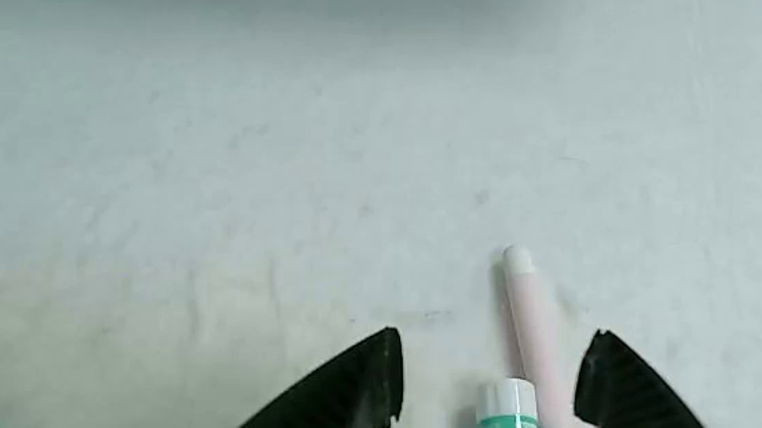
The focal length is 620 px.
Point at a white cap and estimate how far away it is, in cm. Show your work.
Pixel: (509, 397)
Endpoints: (479, 400), (534, 397)
Apparent size = √((534 - 479)² + (400 - 397)²) = 55 px
True size ≈ 2.3 cm
Distance from the camera = focal length × true size / apparent size = 620 × 2.3 / 55 = 25.9 cm
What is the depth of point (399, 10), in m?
0.437
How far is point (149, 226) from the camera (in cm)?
31.3
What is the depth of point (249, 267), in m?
0.305
